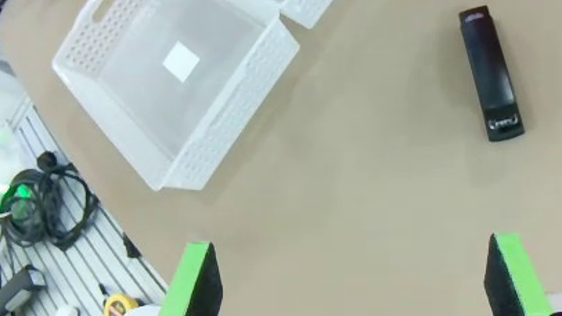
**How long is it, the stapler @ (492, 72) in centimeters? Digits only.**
11.9

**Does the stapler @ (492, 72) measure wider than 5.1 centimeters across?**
no

